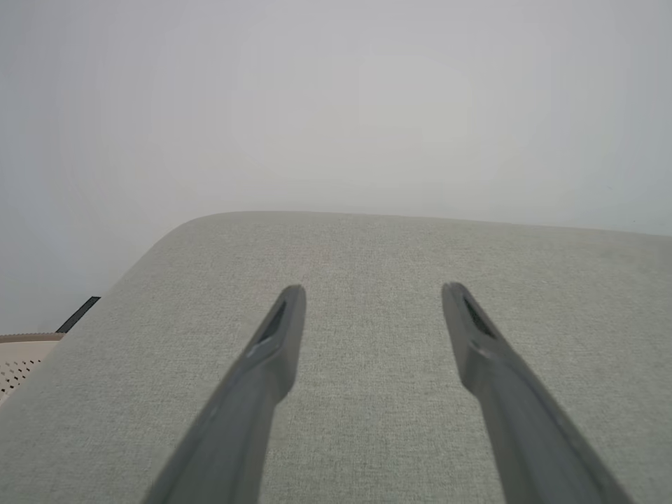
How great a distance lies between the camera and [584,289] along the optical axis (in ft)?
1.03

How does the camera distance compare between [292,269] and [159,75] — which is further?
[159,75]

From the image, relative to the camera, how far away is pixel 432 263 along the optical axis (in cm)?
36.4

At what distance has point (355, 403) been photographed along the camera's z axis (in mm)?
239

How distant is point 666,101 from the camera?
483mm

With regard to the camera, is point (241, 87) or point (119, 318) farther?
point (241, 87)

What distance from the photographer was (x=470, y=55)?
18.95 inches

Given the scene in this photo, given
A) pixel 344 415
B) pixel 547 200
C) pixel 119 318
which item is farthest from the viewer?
pixel 547 200

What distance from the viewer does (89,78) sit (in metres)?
0.55

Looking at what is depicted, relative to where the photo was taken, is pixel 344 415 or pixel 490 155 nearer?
pixel 344 415

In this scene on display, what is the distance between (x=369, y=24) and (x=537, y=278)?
41.6 centimetres

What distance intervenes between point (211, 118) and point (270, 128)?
95 mm

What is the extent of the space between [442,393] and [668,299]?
26.0 cm

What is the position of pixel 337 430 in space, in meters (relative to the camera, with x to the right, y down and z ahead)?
(0.001, 0.116, 0.225)

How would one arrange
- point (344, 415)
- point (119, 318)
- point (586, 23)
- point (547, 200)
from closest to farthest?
point (344, 415), point (119, 318), point (586, 23), point (547, 200)

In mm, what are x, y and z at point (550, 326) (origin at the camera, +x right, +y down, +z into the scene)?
(185, 65, 280)

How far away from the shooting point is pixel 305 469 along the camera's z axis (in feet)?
0.68

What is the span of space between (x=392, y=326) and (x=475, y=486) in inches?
5.07

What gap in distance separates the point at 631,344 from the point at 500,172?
39.4 cm

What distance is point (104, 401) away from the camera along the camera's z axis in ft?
0.83

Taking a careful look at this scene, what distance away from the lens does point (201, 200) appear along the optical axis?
655mm

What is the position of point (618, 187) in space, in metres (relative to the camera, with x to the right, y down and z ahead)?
(0.521, -0.118, 0.571)

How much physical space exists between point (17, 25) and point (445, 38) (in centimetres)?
63.0
